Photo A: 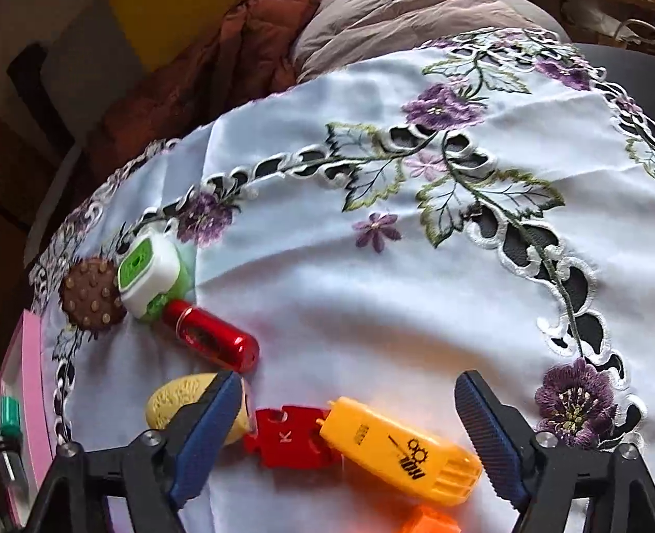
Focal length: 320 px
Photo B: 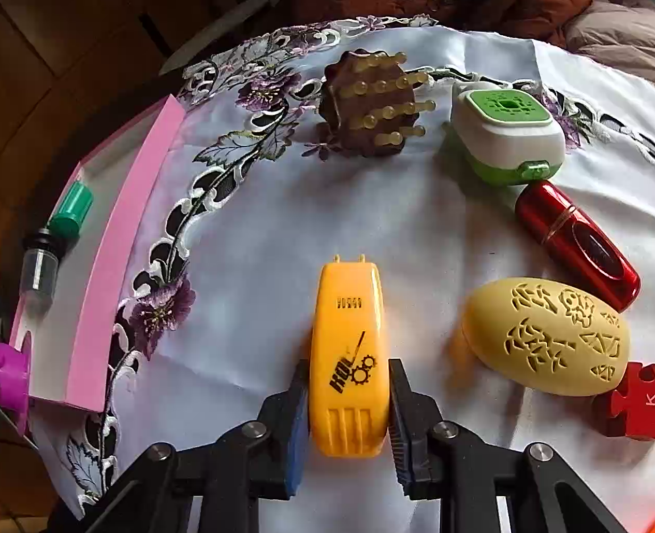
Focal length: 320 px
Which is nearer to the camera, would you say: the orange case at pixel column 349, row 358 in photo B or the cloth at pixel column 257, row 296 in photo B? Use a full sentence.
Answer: Between the orange case at pixel column 349, row 358 in photo B and the cloth at pixel column 257, row 296 in photo B, the one that comes first in depth is the orange case.
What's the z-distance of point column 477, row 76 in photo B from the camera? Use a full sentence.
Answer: Measured from the camera, point column 477, row 76 in photo B is 7.2 inches away.
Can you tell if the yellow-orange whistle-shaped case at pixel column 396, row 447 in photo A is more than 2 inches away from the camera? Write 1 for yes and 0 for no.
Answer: 1
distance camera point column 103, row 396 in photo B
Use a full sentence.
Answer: Point column 103, row 396 in photo B is at a depth of 6.0 inches.
